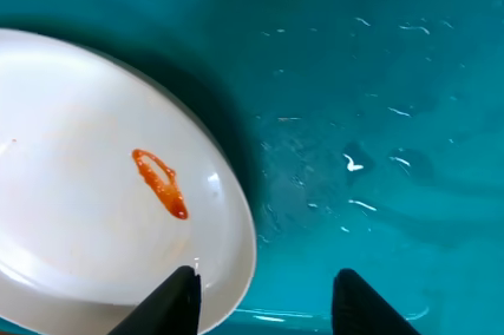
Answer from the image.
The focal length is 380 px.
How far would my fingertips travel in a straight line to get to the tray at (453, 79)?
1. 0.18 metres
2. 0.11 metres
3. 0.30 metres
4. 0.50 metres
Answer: 2.
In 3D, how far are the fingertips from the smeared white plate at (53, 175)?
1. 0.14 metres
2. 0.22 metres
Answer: 1.
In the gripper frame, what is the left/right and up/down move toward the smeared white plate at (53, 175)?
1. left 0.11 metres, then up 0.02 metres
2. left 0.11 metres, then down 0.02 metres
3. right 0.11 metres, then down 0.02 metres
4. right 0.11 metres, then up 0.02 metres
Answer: 2.
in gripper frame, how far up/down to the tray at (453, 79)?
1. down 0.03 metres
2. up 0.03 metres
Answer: 2.
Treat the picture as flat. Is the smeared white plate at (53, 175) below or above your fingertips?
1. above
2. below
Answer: 1.
